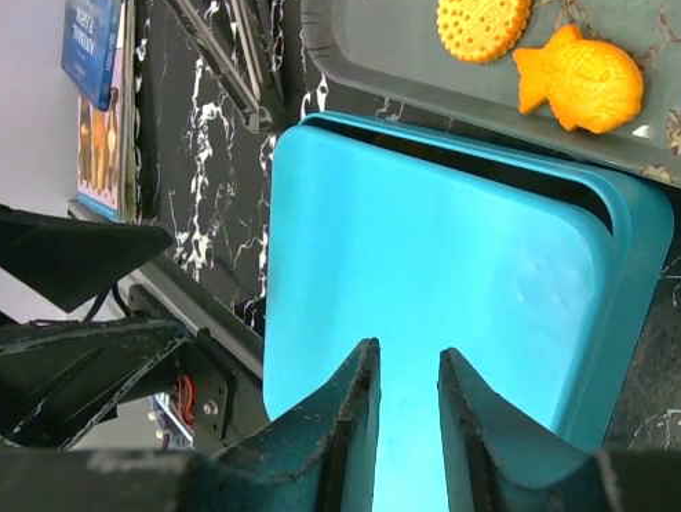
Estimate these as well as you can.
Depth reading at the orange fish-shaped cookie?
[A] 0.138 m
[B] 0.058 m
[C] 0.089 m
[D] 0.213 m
D
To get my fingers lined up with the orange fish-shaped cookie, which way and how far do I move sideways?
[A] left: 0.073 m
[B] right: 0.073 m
B
